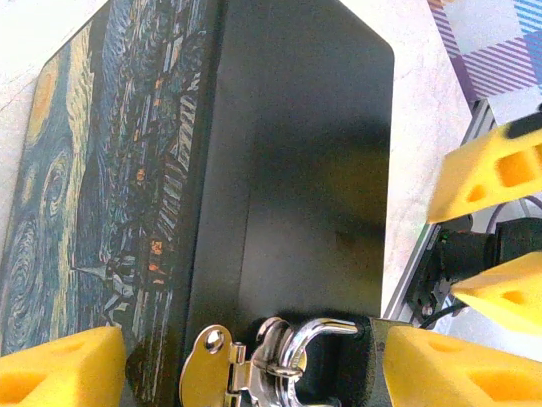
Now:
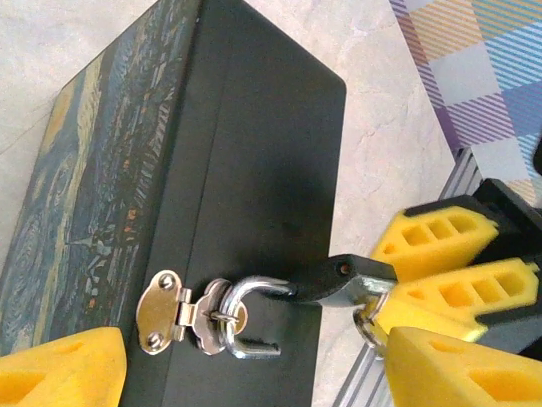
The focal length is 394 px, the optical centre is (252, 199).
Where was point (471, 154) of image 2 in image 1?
[488, 106]
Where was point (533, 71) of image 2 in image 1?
out of view
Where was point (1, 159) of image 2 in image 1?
out of view
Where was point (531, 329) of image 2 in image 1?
out of view
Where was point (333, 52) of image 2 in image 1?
out of view
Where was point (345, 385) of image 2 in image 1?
hidden
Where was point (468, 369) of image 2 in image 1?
on the gripper
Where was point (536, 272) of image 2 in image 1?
out of view
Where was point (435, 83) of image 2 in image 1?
[450, 30]
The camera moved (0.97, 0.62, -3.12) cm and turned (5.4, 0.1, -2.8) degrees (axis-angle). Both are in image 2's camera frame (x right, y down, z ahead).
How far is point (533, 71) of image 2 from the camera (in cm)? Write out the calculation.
Match in image 1: out of view, so can't triangulate
Depth ≈ 58.7 cm
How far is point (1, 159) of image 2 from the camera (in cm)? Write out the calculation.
Match in image 1: out of view, so can't triangulate
Depth ≈ 24.2 cm
